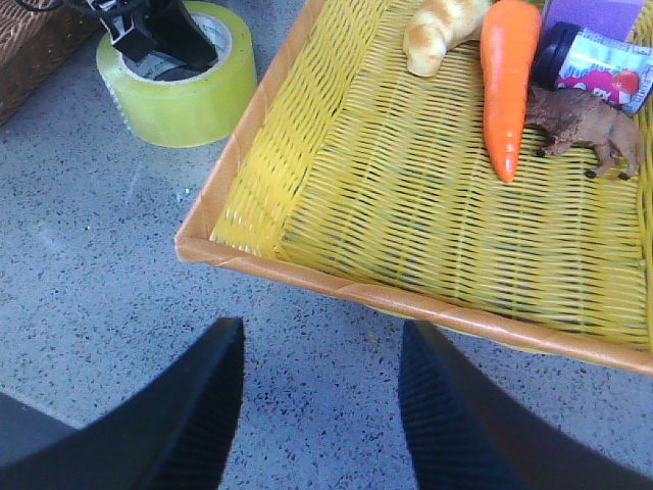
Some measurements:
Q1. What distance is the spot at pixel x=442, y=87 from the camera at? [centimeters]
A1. approx. 39.0cm

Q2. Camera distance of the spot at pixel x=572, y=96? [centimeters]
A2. approx. 35.2cm

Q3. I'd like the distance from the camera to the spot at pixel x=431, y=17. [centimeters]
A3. approx. 38.8cm

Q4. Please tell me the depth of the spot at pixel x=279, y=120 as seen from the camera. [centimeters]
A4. approx. 30.5cm

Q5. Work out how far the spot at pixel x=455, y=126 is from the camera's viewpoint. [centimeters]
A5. approx. 36.8cm

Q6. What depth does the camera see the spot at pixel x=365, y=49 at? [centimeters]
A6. approx. 40.9cm

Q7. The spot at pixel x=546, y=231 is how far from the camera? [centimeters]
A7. approx. 31.5cm

